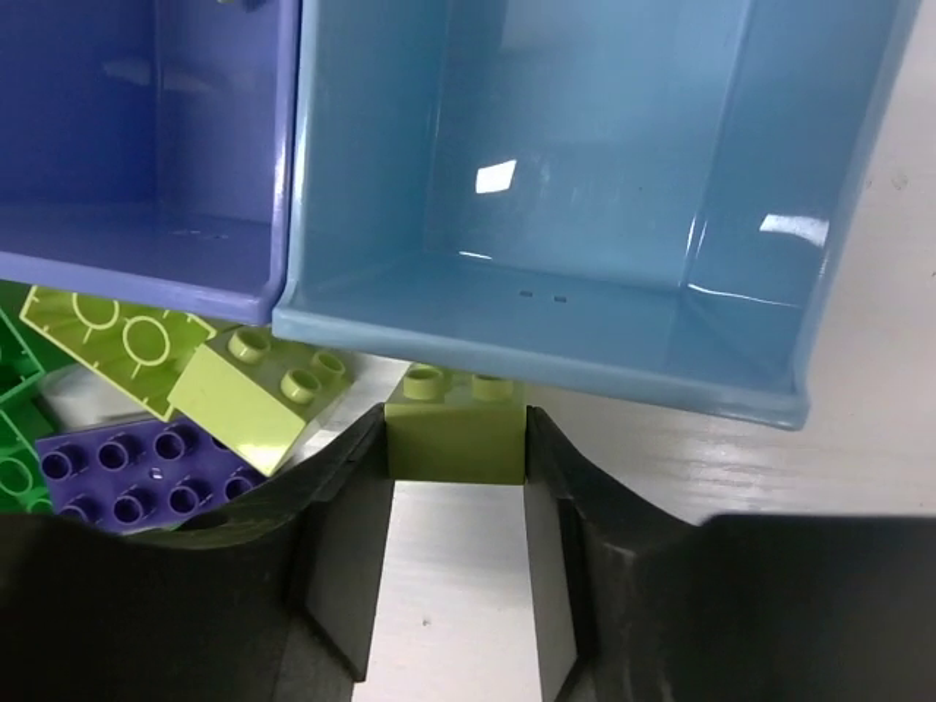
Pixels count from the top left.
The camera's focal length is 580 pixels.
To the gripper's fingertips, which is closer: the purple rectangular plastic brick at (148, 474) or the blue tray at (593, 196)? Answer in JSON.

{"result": "blue tray"}

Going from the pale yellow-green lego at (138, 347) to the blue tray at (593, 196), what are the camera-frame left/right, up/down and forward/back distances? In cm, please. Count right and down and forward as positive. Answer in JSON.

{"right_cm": 11.7, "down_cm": -3.7, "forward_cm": -0.7}

